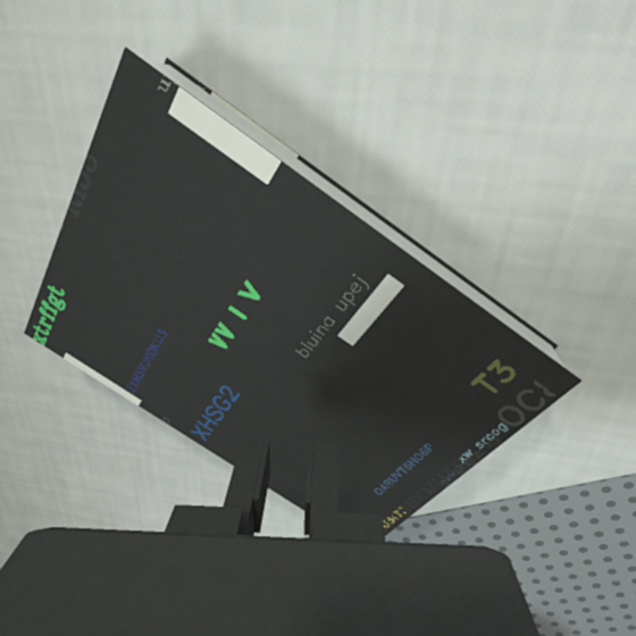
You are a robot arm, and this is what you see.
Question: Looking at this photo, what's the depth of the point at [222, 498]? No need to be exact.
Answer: Looks like 23 centimeters.

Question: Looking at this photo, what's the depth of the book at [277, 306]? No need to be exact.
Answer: I'd estimate 15 centimeters.

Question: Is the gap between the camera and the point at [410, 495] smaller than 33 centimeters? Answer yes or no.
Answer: Yes.

